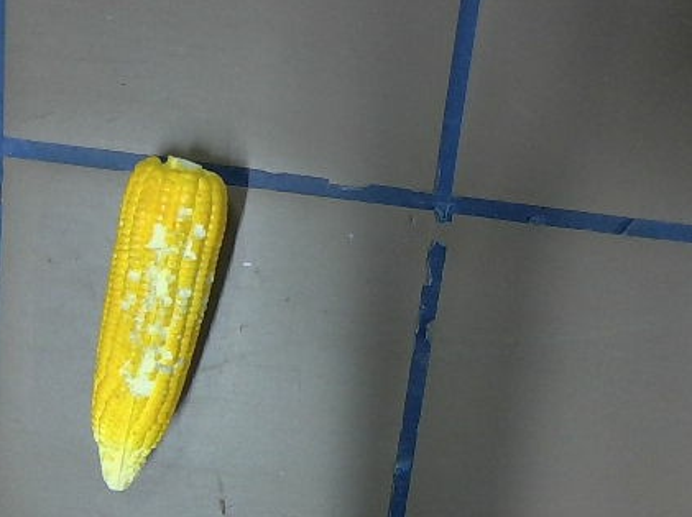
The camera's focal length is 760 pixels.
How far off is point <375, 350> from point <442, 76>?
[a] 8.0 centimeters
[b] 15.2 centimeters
[b] 15.2 centimeters
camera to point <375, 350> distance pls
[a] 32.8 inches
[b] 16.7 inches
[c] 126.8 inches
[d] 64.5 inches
[b] 16.7 inches
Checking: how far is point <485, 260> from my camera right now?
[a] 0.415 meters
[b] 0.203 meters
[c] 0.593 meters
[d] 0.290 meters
[a] 0.415 meters
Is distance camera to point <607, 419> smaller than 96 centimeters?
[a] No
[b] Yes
[b] Yes
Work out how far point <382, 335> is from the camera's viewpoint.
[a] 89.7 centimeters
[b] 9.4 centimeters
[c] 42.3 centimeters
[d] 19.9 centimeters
[c] 42.3 centimeters
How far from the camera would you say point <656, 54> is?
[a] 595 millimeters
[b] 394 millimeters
[b] 394 millimeters
